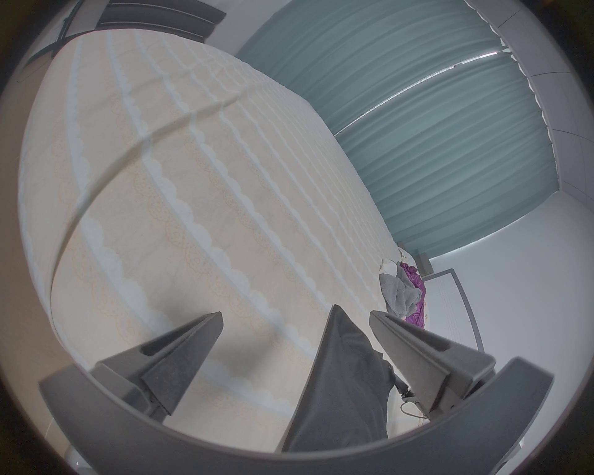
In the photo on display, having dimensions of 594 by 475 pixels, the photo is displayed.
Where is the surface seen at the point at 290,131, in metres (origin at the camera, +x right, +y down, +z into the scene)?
(-0.018, -0.304, 0.408)

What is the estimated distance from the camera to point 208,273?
13.0 cm

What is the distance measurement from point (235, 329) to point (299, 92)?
1875 millimetres

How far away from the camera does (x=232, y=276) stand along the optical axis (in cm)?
14.6

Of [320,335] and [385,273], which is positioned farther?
[385,273]

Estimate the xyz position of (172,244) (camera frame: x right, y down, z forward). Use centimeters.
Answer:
(-10.4, 0.5, 11.4)

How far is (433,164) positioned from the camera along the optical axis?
109.3 centimetres

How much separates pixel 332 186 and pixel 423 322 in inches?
29.35

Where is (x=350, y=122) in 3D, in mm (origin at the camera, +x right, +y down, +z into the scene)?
(492, -1053, 1229)

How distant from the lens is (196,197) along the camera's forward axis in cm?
14.5

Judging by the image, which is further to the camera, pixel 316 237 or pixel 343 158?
pixel 343 158

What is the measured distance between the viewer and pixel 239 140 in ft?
0.75

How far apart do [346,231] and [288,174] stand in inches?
8.54

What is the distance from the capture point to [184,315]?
100mm

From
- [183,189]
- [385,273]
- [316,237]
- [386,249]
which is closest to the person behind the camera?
[183,189]

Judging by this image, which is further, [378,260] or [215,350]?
[378,260]

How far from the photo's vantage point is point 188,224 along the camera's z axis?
0.13 meters

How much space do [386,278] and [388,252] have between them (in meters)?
0.37

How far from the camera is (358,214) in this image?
59.9 cm

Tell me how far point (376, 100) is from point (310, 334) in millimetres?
1715

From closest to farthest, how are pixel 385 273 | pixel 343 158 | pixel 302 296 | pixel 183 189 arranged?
1. pixel 183 189
2. pixel 302 296
3. pixel 385 273
4. pixel 343 158

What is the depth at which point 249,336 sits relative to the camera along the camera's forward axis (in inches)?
5.21

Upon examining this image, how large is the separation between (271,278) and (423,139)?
1.70m
